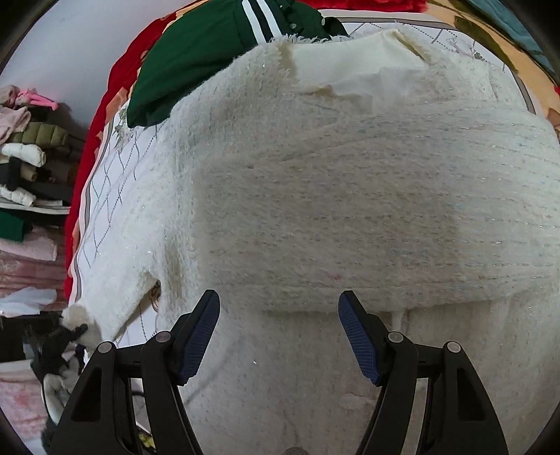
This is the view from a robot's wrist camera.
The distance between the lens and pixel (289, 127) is 154 millimeters.
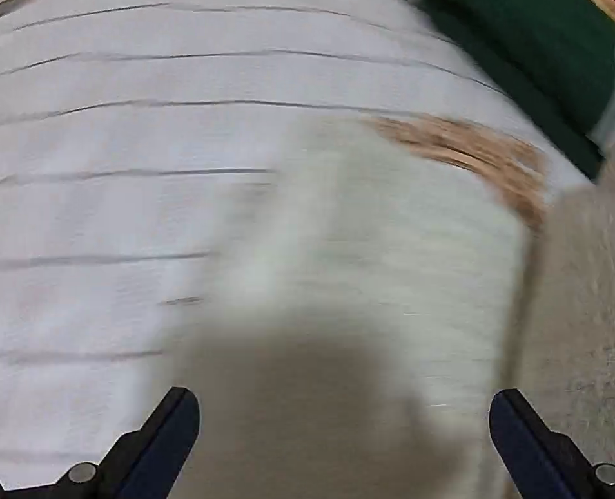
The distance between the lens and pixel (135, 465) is 71 millimeters.
